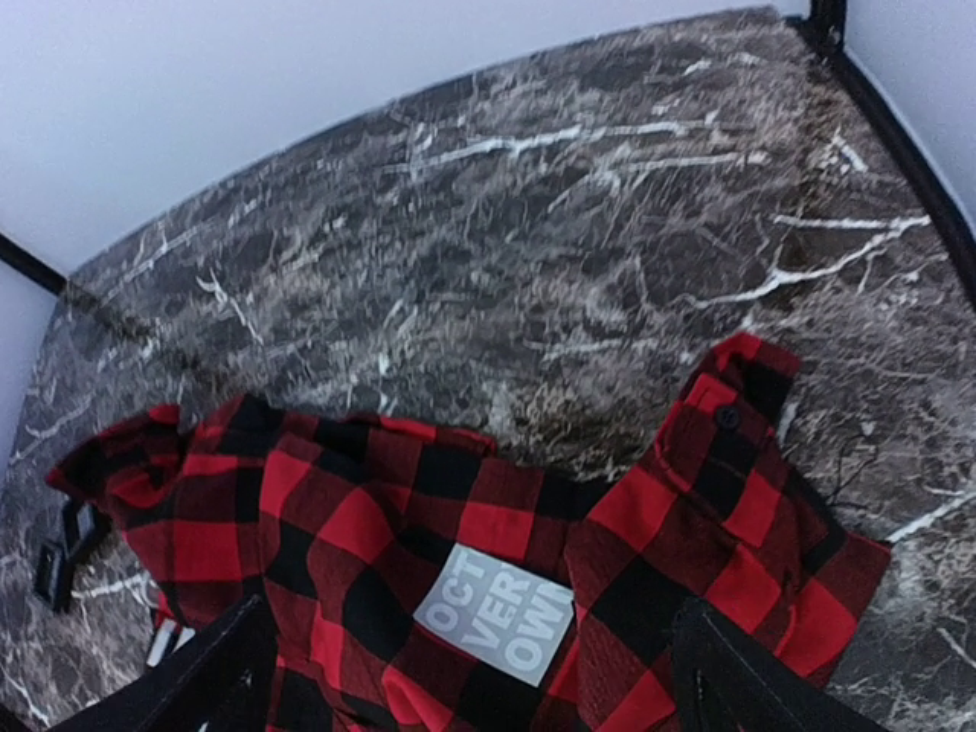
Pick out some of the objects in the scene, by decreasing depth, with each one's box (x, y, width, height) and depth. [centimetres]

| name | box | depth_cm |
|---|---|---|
| black plastic buckle | [34, 540, 41, 73] | 41.8 |
| black plastic buckle | [61, 500, 49, 66] | 41.7 |
| red black plaid shirt | [49, 334, 840, 396] | 24.8 |

